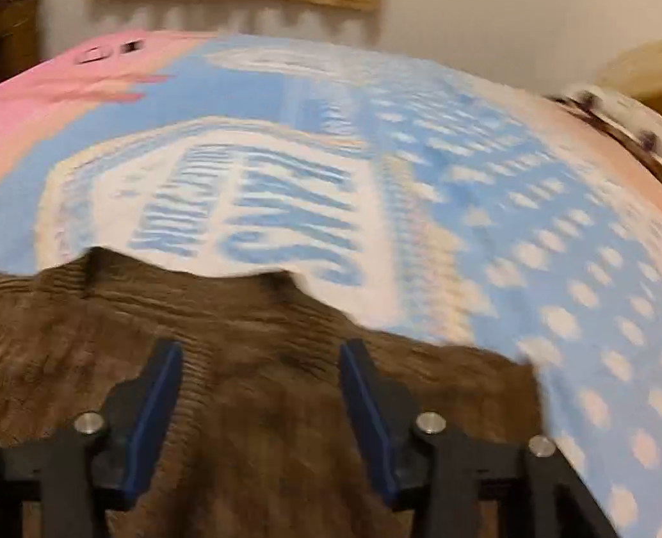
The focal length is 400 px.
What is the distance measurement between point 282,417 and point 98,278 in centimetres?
13.0

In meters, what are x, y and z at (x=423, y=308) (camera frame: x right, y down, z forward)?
(0.060, 0.025, 0.248)

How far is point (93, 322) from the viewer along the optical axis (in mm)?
173

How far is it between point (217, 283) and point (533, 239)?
0.963 feet

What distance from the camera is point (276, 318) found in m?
0.208

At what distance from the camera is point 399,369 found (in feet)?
0.627

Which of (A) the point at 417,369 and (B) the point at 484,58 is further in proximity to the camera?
(B) the point at 484,58

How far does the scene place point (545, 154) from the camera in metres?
0.576

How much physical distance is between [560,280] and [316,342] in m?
0.236

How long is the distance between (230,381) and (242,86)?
519mm

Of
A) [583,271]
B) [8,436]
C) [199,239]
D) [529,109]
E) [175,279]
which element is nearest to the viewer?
[8,436]

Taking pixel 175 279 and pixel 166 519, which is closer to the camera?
pixel 166 519

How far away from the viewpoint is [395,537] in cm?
12.9

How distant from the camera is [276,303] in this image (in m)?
0.218

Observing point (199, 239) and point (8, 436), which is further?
point (199, 239)

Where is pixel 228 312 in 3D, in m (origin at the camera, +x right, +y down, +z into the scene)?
(-0.055, 0.024, 0.205)

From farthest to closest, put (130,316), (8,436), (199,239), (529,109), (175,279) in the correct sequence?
1. (529,109)
2. (199,239)
3. (175,279)
4. (130,316)
5. (8,436)

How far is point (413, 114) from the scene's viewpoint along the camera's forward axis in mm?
573

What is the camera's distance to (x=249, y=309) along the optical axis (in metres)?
0.210

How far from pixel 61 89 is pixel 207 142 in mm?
341

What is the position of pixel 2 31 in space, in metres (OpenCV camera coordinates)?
(-1.479, -1.128, 1.083)

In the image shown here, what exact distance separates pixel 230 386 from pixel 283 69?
67.5 cm

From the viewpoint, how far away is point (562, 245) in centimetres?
34.7
